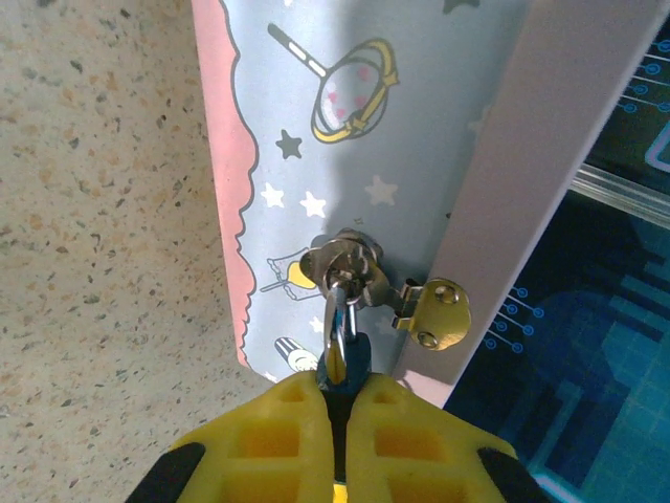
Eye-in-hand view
The padlock located at (351,364) is how far from the camera?
A. 16.4 centimetres
B. 4.2 centimetres
C. 8.3 centimetres
C.

Say how far the padlock located at (351,364) is from the spot at pixel (31,276).
A. 5.4 centimetres
B. 8.4 centimetres
B.

Estimate depth: the tin located at (315,105).
A. 7.5 centimetres
B. 13.0 centimetres
A.

how far is the silvery clasp located at (347,262) from the tin located at (315,105) in real life
A. 3.3 centimetres
B. 12.1 centimetres
C. 23.3 centimetres
D. 6.3 centimetres
A.

Not the pixel distance, the real one: how far is the spot at pixel (329,200) from the spot at pixel (297,113)?
1.8 centimetres

closest to cam between the spot at pixel (396,468) and the silvery clasp located at (347,262)?
A. the silvery clasp located at (347,262)
B. the spot at pixel (396,468)
B.

